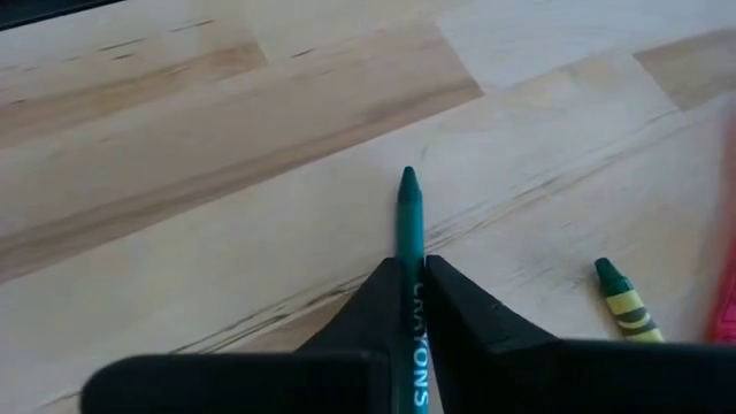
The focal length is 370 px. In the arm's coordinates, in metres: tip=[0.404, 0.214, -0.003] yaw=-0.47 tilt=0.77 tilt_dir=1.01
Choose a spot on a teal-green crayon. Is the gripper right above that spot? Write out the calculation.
Teal-green crayon: at (409, 219)
Spot straight below the gripper: (407, 274)
Offset right in the image ≈ 0.001 m
Offset up in the image ≈ 0.016 m
Image right, in the arm's axes = (cos(yaw), sin(yaw)) = (cos(-0.47), sin(-0.47)) = (0.892, -0.453)
Image up, in the arm's axes = (-sin(yaw), cos(yaw)) = (0.453, 0.892)
Move = offset right · image right + offset up · image up = 0.001 · (0.892, -0.453) + 0.016 · (0.453, 0.892) = (0.008, 0.014) m
Target = tip + move = (0.404, 0.214) + (0.008, 0.014) = (0.412, 0.228) m
Length of the move = √(0.008² + 0.014²) = 0.016 m
Lined up (within 0.02 m)? 0.016 < 0.02, so yes
